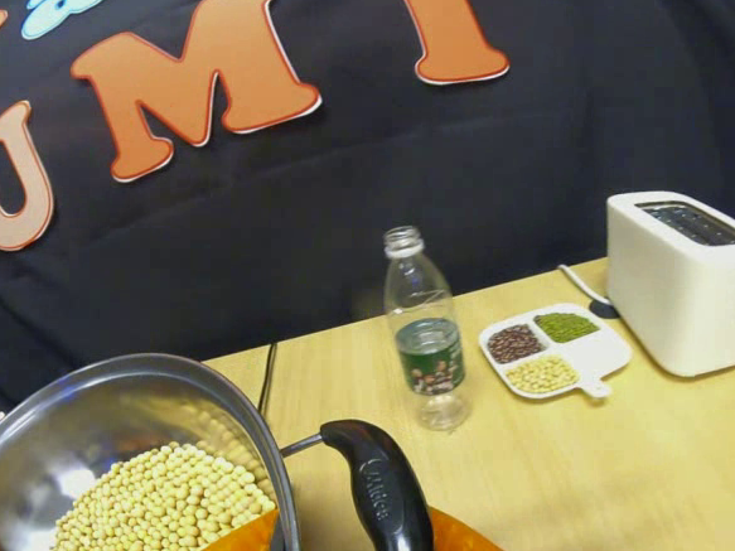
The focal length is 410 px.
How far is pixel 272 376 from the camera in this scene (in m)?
0.55

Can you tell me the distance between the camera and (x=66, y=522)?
0.15m

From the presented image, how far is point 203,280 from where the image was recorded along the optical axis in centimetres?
63.2

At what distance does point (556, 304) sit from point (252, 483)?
493 millimetres

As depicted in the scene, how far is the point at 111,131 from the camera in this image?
1.645 feet

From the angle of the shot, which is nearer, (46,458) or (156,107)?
(46,458)

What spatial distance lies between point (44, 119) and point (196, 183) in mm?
317

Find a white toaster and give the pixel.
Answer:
[686, 281]

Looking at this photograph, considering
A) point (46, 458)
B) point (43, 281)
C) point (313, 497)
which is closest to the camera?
point (46, 458)

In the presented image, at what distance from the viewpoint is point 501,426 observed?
0.36 metres

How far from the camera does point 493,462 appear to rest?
32.1 centimetres

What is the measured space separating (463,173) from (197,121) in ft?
1.39

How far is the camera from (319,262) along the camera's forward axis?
66.8 cm

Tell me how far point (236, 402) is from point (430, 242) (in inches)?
22.03

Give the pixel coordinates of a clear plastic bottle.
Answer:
(425, 327)

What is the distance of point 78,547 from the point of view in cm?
13.4

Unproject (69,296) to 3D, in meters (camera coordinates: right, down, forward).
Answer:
(-0.531, 0.024, 0.584)

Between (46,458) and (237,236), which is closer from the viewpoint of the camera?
(46,458)

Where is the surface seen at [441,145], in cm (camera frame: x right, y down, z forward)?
(12.1, -23.9, 61.5)
